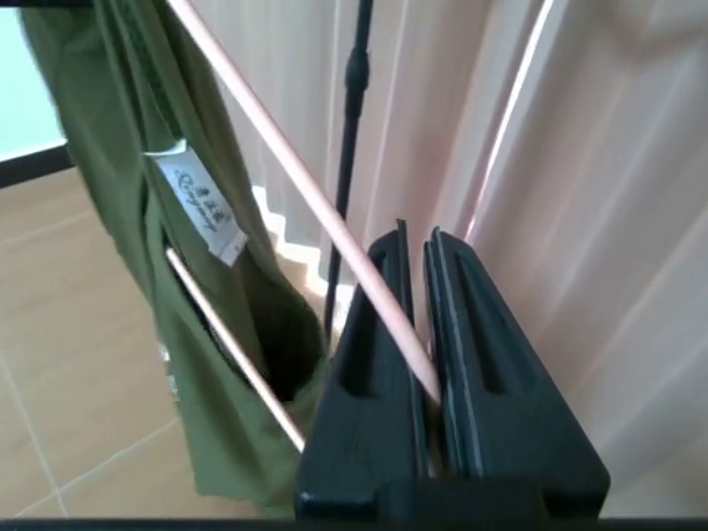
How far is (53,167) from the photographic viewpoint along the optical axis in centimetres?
173.0

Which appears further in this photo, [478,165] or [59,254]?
[59,254]

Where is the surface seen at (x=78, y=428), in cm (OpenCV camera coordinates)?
(-62.9, 37.5, 112.8)

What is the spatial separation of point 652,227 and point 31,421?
132.0 cm

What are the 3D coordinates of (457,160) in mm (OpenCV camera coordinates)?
(174, -174, 777)

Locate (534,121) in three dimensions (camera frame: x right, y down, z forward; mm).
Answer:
(252, -200, 645)

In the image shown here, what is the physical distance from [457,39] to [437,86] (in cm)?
8.4

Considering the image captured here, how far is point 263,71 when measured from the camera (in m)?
1.086

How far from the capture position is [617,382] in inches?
31.21

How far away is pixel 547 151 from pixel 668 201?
16.5cm

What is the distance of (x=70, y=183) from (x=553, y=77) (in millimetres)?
1624

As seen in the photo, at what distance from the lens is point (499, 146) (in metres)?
0.741

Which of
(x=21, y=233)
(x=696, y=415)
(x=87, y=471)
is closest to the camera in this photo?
(x=696, y=415)

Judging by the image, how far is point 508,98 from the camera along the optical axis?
684 mm

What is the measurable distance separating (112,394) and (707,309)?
122.9 cm

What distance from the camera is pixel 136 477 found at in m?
1.057

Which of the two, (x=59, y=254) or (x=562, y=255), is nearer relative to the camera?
(x=562, y=255)

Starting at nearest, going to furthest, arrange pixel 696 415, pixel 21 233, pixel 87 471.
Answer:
pixel 696 415
pixel 87 471
pixel 21 233

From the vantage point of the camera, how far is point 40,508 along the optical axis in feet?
3.350

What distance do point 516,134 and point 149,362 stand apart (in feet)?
3.397

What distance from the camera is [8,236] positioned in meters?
1.500

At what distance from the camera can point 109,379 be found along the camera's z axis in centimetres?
120.6
